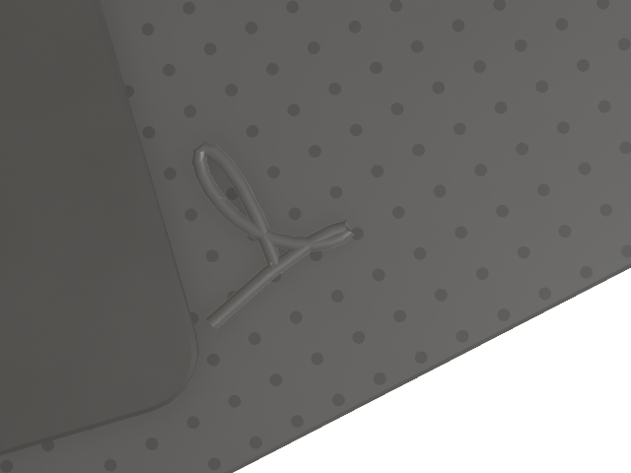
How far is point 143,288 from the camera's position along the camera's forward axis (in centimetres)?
44.0

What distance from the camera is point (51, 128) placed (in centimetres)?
44.1

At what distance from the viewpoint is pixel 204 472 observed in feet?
1.473

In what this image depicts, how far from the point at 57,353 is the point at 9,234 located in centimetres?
5.3

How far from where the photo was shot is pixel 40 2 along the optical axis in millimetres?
441

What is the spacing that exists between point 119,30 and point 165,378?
0.149 m

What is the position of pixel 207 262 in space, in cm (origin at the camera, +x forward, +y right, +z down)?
(45.0, -4.6, 1.1)

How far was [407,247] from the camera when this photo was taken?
45.0 cm

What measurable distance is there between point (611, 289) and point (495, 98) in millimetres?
879

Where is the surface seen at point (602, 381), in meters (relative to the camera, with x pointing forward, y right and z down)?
(1.274, 0.345, 0.175)

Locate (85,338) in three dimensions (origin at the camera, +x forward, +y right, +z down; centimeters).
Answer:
(44.0, -9.5, 4.2)

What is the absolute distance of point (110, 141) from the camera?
0.441 metres

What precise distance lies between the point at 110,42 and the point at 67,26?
1.9 cm

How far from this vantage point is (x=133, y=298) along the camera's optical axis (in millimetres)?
440

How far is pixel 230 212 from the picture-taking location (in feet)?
1.456

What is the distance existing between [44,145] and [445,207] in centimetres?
17.0

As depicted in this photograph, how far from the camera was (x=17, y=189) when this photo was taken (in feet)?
1.445

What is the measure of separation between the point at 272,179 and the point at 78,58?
9.5 cm
